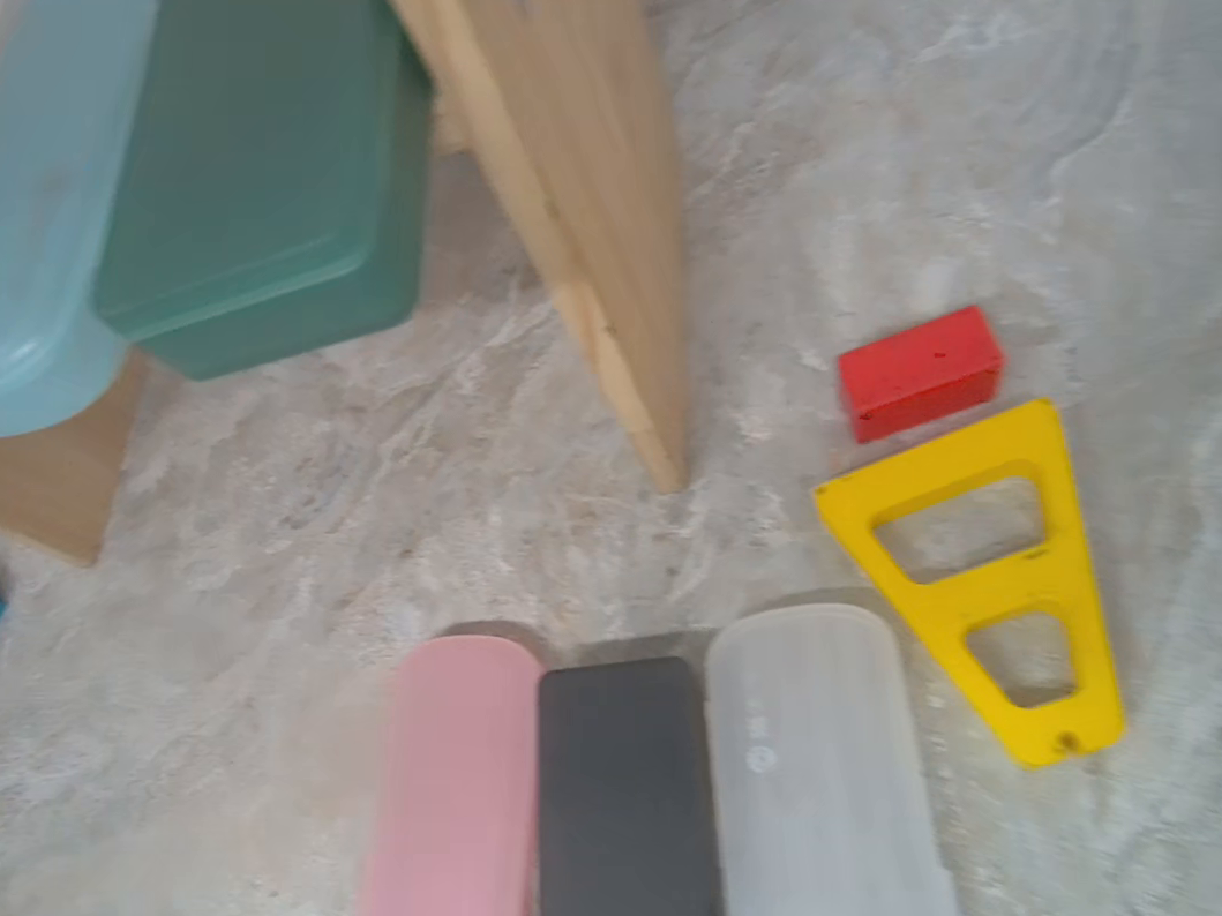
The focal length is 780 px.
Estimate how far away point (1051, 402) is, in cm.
32.5
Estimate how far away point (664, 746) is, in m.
0.32
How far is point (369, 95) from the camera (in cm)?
16.3
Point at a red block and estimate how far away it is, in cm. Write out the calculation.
Position in the image: (916, 375)
Opposite edges: (906, 330), (937, 418)
Size in the image = sqrt((937 - 906)^2 + (418 - 330)^2) = 93 px
Physical size ≈ 3.7 cm
Depth = focal length * physical size / size in the image = 780 * 3.7 / 93 = 31.0 cm
